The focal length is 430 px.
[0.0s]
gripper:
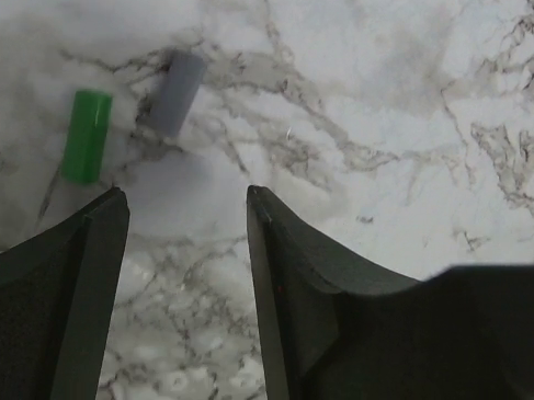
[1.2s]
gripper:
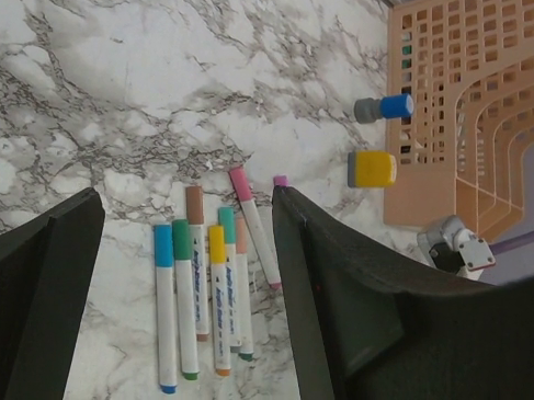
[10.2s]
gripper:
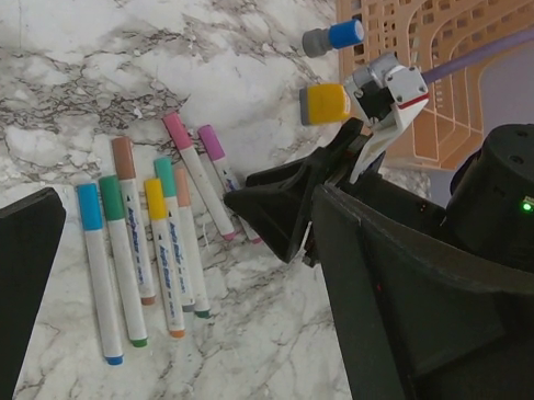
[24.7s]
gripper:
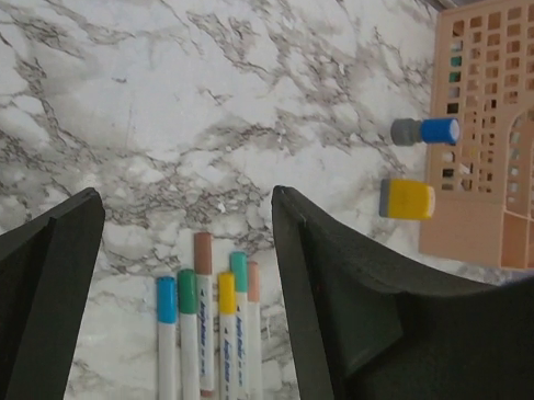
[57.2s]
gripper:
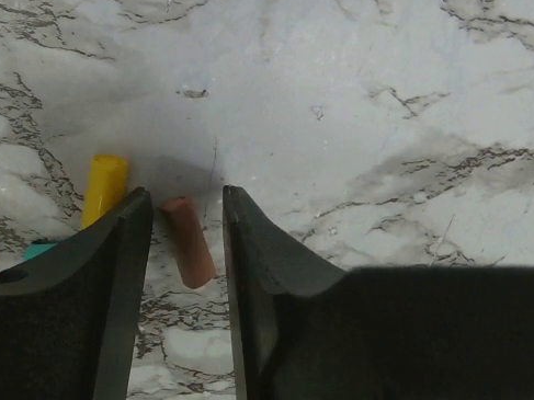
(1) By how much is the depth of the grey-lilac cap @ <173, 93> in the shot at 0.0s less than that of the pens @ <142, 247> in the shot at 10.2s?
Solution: 15 centimetres
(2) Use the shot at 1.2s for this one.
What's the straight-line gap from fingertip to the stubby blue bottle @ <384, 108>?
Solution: approx. 43 centimetres
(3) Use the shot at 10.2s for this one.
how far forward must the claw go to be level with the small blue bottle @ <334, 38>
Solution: approx. 31 centimetres
